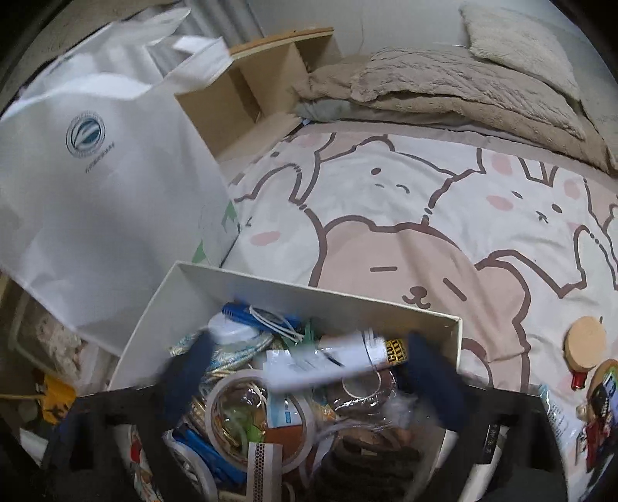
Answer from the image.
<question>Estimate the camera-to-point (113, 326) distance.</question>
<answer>178 mm from the camera.</answer>
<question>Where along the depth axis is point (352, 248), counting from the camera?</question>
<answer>The depth is 321 mm.</answer>
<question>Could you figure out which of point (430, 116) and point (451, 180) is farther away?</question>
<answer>The farther one is point (430, 116).</answer>
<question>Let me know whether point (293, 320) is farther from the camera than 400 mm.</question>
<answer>no</answer>
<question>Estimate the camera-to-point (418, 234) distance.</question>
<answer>Roughly 288 mm.</answer>
